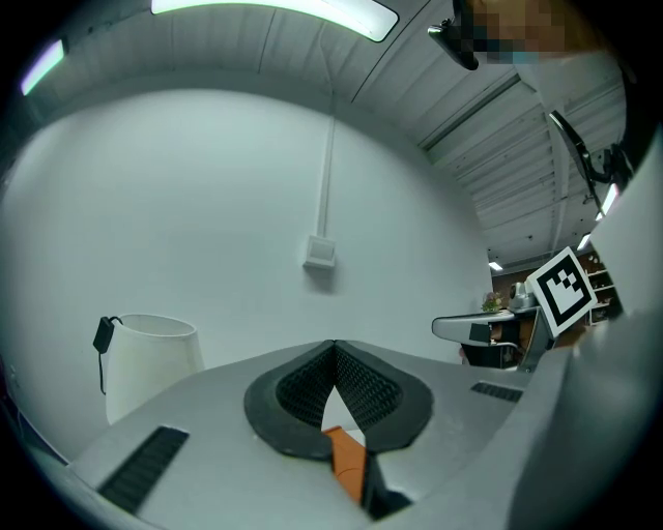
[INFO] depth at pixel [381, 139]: 86.9 cm
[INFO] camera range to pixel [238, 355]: 33.1 cm
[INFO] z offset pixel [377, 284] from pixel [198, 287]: 23.2 cm
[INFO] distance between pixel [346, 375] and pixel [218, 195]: 55.3 cm
